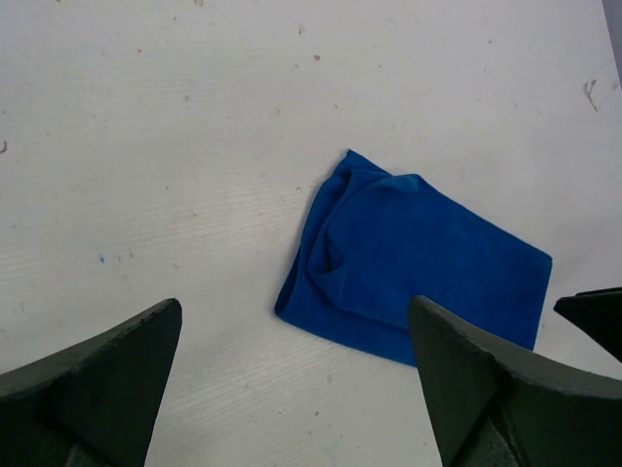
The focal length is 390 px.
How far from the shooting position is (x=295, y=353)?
316mm

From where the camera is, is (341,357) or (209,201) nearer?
(209,201)

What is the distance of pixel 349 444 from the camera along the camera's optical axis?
0.33 meters

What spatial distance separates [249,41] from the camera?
0.33 metres

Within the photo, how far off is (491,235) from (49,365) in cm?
42.0

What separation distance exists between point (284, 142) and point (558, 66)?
438mm

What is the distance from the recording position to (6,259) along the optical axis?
0.791ft

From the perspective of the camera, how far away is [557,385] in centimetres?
6.6

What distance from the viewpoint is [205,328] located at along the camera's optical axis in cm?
28.7

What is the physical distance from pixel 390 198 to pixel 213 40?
204 mm

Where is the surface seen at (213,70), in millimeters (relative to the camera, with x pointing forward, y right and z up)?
(312, -78, 131)

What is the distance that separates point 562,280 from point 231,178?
43.0 centimetres

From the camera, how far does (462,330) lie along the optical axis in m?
0.10

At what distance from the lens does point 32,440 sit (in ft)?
0.23

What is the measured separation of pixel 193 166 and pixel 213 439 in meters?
0.20

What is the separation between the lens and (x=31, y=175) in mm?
252

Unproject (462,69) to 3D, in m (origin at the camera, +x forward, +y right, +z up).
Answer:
(0.439, 0.173, 0.188)

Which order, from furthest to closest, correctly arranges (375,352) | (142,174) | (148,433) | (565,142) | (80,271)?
(565,142) → (375,352) → (142,174) → (80,271) → (148,433)

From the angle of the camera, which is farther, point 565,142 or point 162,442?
point 565,142

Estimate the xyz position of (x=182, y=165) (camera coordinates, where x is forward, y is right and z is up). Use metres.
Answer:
(0.293, -0.097, 0.051)

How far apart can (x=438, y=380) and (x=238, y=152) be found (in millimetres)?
246

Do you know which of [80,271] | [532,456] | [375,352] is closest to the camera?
[532,456]

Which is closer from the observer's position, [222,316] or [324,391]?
[222,316]
